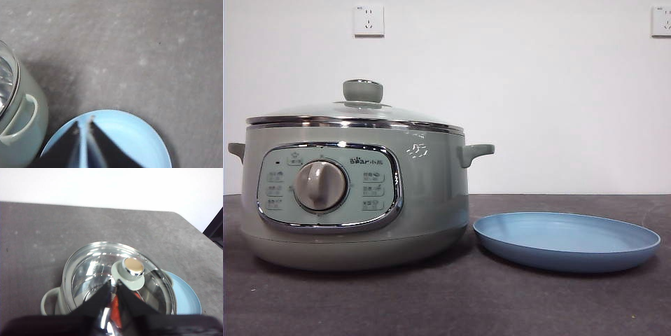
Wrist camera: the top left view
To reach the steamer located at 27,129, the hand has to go left.
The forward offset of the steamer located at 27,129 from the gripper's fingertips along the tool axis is 7 in.
